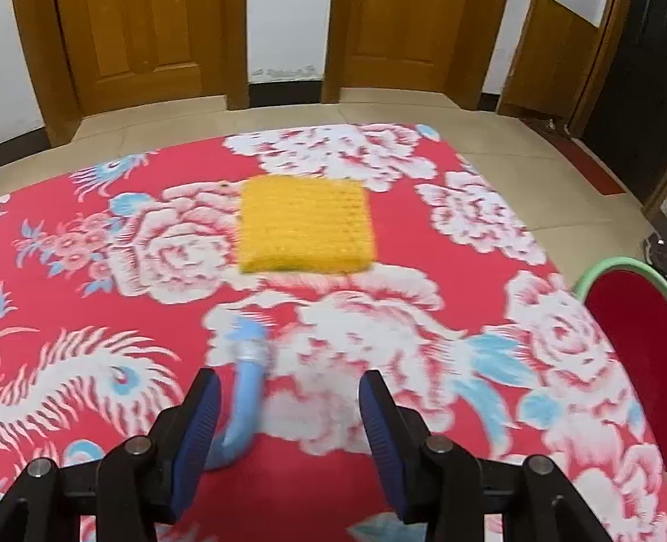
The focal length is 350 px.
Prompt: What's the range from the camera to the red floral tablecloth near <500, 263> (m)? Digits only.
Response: 0.233

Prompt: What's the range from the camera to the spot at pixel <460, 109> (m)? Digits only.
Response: 1.842

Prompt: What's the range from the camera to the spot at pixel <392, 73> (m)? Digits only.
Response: 1.785

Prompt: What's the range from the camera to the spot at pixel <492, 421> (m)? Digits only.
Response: 0.158

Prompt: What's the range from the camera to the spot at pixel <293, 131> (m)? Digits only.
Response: 0.312

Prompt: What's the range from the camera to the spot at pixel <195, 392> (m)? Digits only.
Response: 0.097

